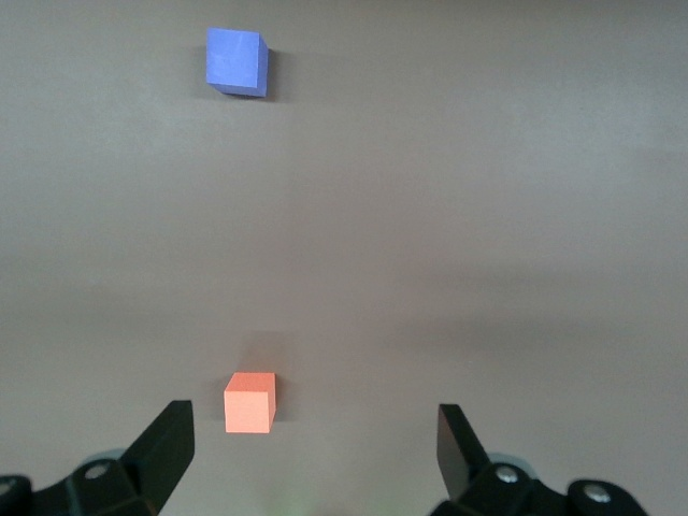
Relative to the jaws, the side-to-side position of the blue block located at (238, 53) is 11.0 centimeters to the left.
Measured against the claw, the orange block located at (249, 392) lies left.
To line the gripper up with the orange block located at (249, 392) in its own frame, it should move 11.7 centimeters to the left and 16.7 centimeters down.
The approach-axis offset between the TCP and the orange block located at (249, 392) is 38.4 centimeters.
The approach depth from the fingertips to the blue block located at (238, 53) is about 34.1 centimeters.
